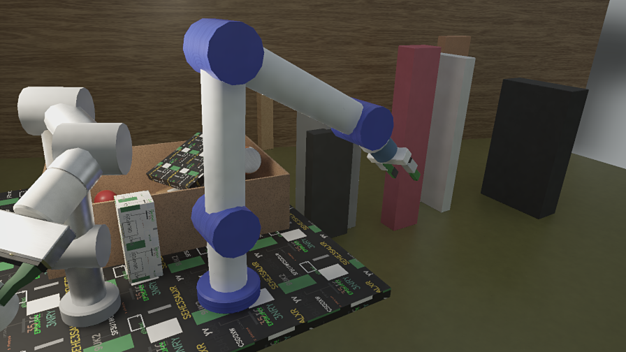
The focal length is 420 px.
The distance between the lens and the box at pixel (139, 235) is 0.93 m.
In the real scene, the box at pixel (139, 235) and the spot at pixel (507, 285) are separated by 2.17 m, point to point.
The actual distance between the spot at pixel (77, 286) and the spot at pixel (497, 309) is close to 2.07 m.
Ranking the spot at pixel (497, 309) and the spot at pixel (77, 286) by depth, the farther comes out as the spot at pixel (497, 309).
